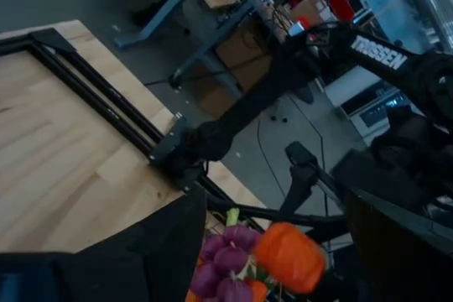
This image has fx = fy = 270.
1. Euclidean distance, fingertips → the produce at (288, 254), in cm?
22.5
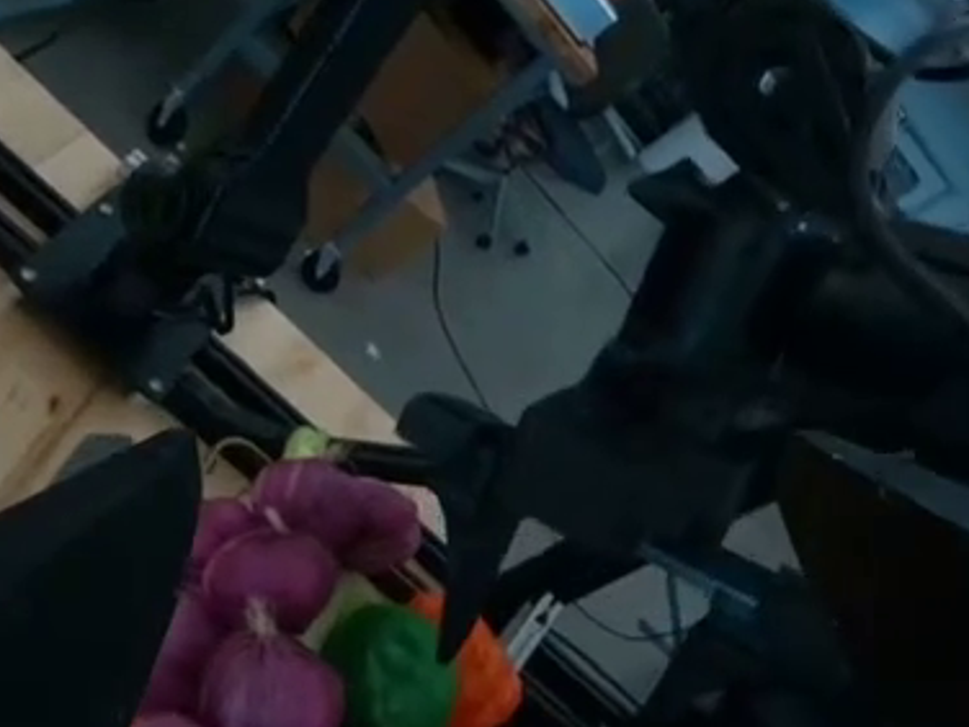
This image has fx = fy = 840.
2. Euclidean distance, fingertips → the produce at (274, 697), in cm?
19.2
